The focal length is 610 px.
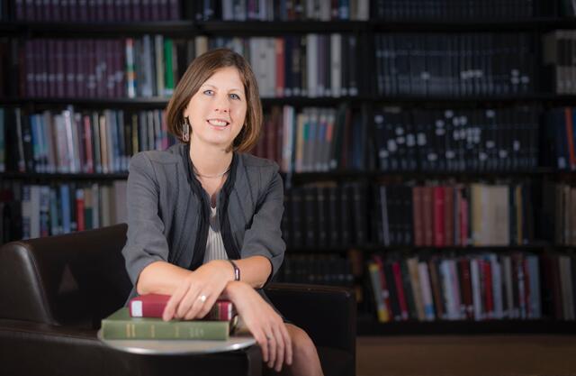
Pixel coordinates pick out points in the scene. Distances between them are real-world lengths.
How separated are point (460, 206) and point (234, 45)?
1.44 metres

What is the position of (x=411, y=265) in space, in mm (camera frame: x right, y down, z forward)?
(650, 407, 3199)

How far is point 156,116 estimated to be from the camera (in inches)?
124

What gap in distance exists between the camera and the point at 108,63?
313 centimetres

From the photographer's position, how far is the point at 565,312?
126 inches

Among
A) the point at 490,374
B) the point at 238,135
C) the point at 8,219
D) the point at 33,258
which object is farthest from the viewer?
the point at 8,219

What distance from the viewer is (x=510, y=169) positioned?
317cm

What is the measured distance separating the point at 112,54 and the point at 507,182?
2.27m

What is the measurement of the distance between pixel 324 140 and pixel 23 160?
155 centimetres

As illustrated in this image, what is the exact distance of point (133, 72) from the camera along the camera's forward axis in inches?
124

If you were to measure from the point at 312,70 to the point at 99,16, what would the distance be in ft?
3.72

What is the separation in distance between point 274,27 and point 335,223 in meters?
1.09

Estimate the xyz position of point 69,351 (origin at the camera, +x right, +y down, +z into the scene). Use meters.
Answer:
(-0.47, 0.35, 1.30)

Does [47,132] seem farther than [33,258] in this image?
Yes

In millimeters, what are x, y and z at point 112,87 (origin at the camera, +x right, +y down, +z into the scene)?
(-901, -519, 3133)

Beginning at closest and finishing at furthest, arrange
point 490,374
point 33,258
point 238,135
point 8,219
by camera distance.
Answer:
1. point 33,258
2. point 238,135
3. point 490,374
4. point 8,219

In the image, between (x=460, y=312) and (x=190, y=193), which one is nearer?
(x=190, y=193)

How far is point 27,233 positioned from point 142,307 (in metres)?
2.32

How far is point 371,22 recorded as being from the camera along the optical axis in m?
3.15

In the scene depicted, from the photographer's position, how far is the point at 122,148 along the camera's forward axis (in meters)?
3.14

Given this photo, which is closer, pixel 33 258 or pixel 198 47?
pixel 33 258

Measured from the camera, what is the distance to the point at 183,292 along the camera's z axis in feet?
3.61

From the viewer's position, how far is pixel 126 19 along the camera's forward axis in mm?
3137
